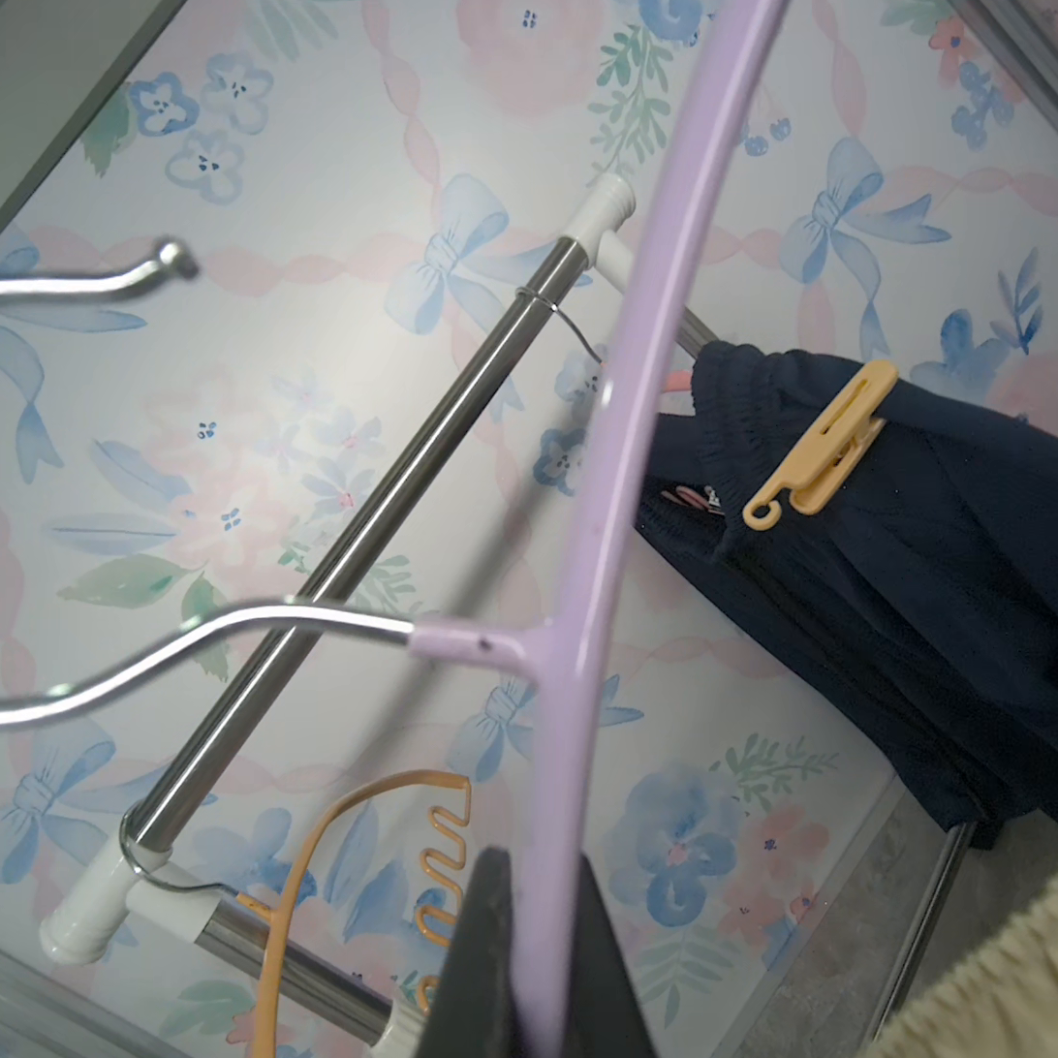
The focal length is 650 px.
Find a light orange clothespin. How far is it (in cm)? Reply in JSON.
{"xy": [819, 462], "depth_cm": 23.6}
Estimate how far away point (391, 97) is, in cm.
57.5
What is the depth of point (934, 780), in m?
0.59
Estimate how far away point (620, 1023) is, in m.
0.06
